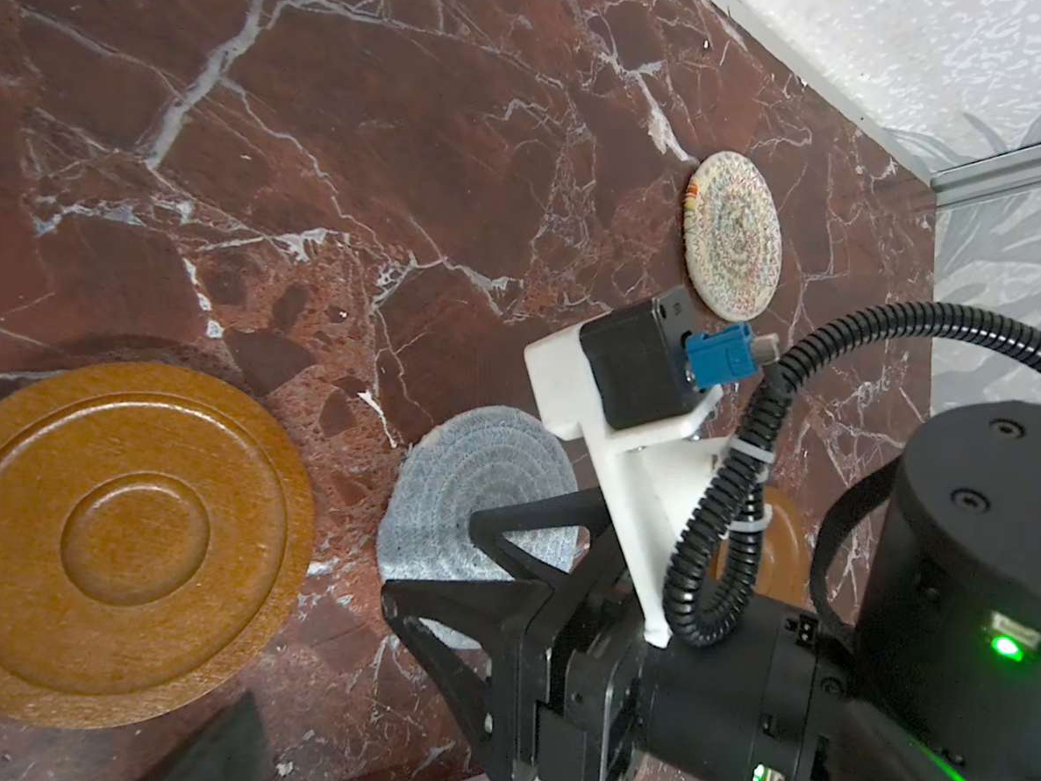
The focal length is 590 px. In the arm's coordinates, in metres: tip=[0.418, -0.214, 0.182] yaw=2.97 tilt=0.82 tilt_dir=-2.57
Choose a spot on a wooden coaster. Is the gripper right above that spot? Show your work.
Wooden coaster: at (112, 518)
Spot straight below the gripper: (271, 570)
Error right in the picture ≈ -0.047 m
Error up in the picture ≈ 0.021 m
Picture right, in the arm's axes = (cos(yaw), sin(yaw)) = (cos(2.97), sin(2.97)) = (-0.985, 0.171)
Picture up, in the arm's axes = (-sin(yaw), cos(yaw)) = (-0.171, -0.985)
Move = error right × picture right + error up × picture up = -0.047 × (-0.985, 0.171) + 0.021 × (-0.171, -0.985) = (0.043, -0.029) m
Goal = tip + move = (0.418, -0.214) + (0.043, -0.029) = (0.461, -0.243) m
Distance to move = √(0.043² + (-0.029)²) = 0.052 m
Lined up (within 0.02 m)? 0.052 ≥ 0.02, so no
